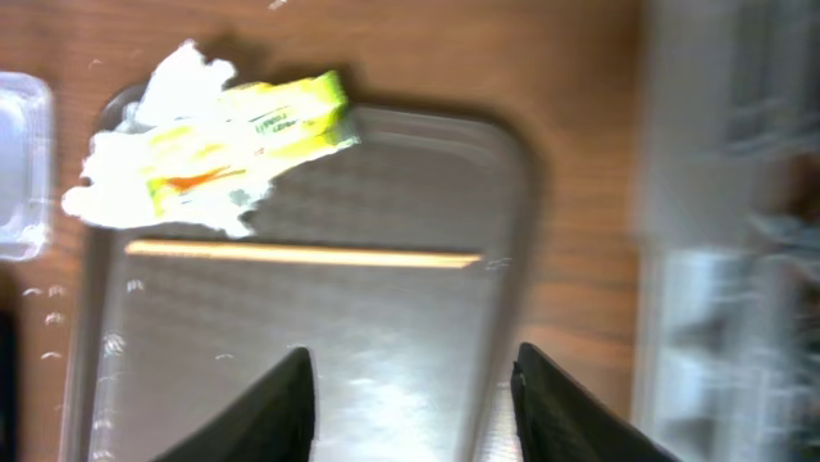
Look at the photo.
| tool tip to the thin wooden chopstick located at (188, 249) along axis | 18.1 centimetres |
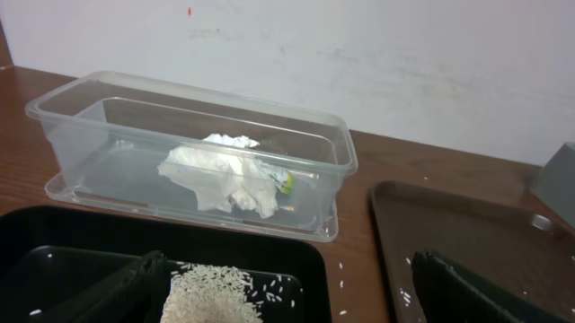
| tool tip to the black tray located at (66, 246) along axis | 13.3 centimetres |
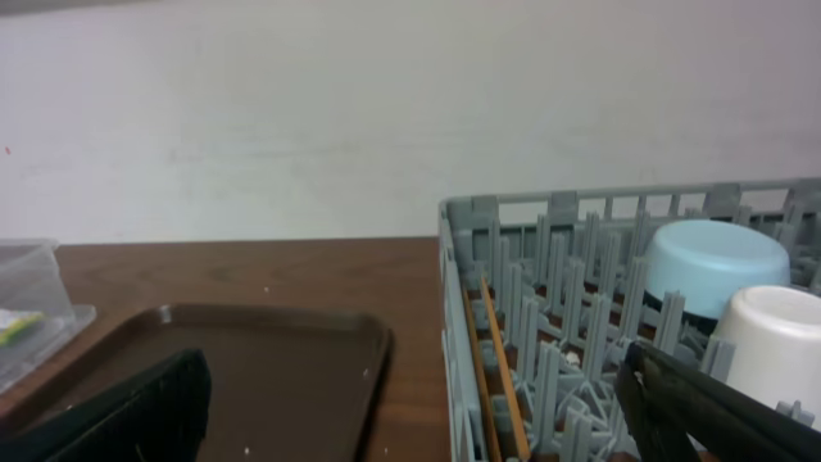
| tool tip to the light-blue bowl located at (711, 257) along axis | 22.8 centimetres |
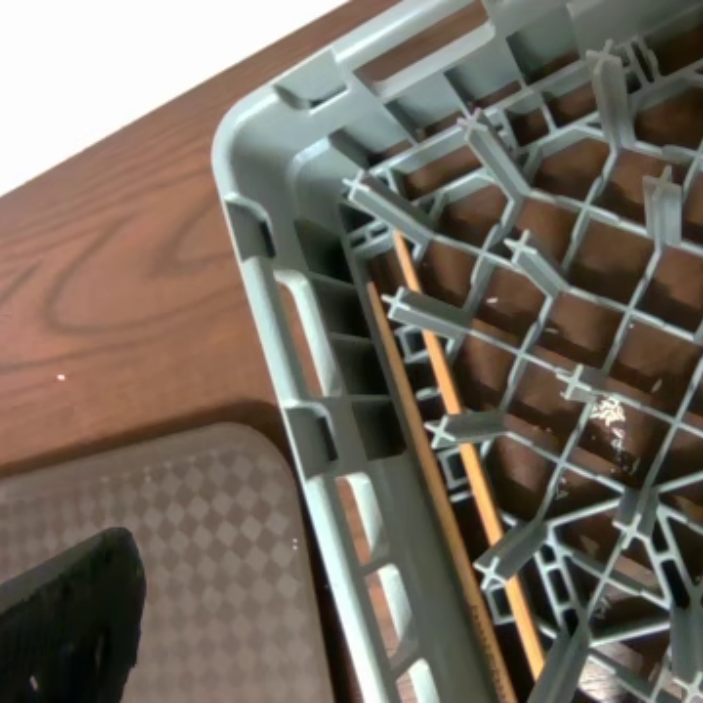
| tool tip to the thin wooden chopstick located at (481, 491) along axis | 17.3 centimetres |
